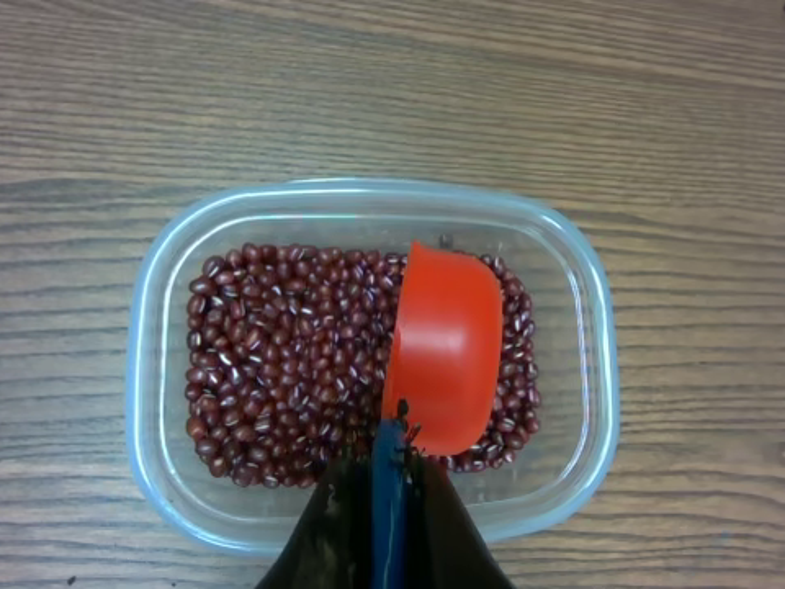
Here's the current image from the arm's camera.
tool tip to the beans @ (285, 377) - 10.3cm
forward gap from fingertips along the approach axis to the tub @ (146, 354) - 6.2cm
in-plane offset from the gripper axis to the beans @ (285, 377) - 4.2cm to the left, 3.5cm down
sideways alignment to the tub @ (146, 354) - 7.6cm to the left
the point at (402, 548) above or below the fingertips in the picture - below
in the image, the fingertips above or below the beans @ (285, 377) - below
